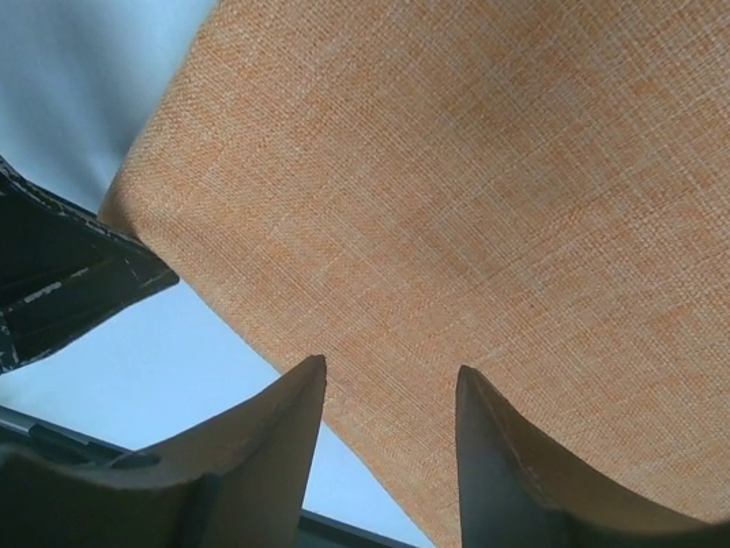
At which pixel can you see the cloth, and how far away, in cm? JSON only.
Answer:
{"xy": [530, 175], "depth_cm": 18.2}

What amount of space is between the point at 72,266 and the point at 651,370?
239mm

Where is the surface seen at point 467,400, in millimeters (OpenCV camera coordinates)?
(25, 29, 122)

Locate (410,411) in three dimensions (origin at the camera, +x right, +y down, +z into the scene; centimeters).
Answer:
(2.4, 6.8, 26.2)

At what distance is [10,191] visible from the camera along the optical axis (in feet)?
0.658

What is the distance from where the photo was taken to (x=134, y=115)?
0.817 ft

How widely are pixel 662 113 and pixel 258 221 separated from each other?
0.156m

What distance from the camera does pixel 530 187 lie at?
0.606 feet

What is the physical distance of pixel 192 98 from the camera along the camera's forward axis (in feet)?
0.690

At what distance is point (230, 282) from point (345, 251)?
2.39 inches

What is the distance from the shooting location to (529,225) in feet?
0.631

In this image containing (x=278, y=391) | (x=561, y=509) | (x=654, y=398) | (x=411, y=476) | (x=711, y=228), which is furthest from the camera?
(x=411, y=476)

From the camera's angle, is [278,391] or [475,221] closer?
[278,391]

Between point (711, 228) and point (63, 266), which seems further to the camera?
point (63, 266)

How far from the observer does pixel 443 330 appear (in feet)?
0.758

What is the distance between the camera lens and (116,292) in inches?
9.53

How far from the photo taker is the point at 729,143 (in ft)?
0.508

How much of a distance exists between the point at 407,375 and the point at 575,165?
0.406 ft
